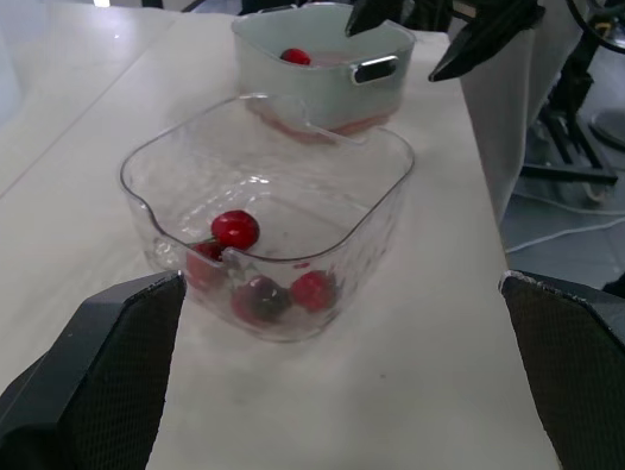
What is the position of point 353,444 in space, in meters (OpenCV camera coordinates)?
(0.020, 0.104, 0.229)

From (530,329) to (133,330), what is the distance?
73 millimetres

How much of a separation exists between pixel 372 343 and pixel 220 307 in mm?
93

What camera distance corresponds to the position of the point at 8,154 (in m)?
0.415

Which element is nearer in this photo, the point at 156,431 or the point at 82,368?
the point at 82,368

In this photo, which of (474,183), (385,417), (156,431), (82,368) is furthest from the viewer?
(474,183)

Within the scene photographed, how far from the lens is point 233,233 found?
0.314 metres

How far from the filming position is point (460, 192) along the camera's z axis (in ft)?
1.323

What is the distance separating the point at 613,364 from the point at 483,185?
1.217 feet

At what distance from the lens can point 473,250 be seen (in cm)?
34.9

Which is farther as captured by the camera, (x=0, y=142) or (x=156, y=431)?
(x=0, y=142)

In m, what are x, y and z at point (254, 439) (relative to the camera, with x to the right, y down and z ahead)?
(-0.028, 0.101, 0.226)

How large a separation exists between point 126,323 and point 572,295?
7.2cm

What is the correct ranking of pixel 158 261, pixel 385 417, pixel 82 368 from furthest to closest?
pixel 158 261 > pixel 385 417 > pixel 82 368

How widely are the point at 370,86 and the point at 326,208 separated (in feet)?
0.442

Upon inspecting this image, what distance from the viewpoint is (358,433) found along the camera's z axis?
23.3 centimetres

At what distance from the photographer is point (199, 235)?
1.097ft

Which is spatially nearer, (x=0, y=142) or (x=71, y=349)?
(x=71, y=349)

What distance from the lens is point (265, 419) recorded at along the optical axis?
0.236 metres

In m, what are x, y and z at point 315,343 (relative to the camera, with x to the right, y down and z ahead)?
(0.002, 0.064, 0.274)

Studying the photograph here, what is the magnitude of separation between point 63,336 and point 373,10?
1.082 ft

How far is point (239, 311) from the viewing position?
0.904ft

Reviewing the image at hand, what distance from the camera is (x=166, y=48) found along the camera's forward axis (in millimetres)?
610
